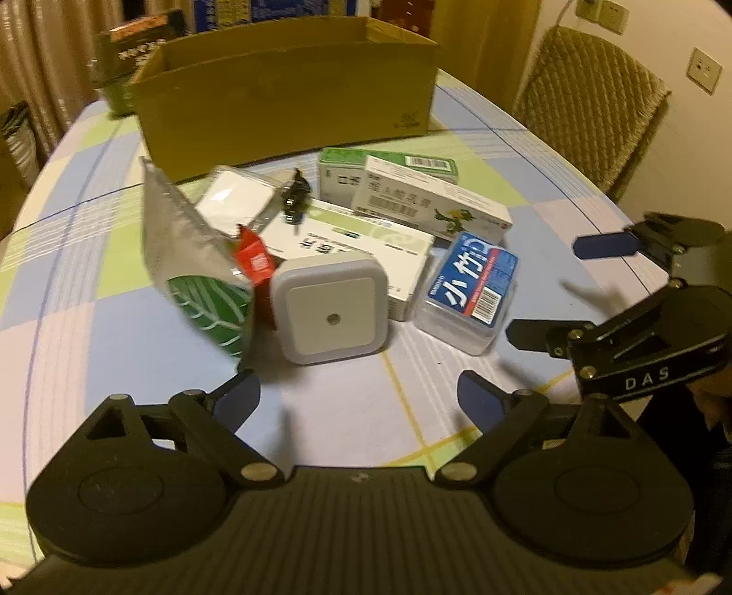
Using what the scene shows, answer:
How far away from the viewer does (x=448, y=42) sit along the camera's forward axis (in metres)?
0.72

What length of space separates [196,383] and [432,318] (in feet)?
0.52

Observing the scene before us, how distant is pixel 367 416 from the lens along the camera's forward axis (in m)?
0.19

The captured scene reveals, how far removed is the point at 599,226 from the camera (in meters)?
0.33

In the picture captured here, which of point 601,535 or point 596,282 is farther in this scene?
point 596,282

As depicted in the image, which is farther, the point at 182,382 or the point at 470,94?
the point at 470,94

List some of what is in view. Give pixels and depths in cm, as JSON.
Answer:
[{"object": "white night light", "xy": [332, 311], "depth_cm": 18.7}]

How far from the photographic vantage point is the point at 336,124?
34.8cm

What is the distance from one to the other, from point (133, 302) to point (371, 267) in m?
0.19

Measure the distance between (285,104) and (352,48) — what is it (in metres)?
0.09

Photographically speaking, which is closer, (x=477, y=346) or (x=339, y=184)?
(x=477, y=346)

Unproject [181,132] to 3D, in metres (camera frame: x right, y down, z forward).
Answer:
(-0.177, -0.159, 0.278)

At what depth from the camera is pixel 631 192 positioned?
0.67 meters

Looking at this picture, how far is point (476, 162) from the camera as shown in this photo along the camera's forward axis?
380mm

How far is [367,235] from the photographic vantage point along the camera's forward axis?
24.9cm

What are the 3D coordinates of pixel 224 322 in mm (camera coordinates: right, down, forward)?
(-71, 16, 168)

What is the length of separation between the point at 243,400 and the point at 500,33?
1.11 m

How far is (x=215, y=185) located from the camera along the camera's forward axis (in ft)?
0.85
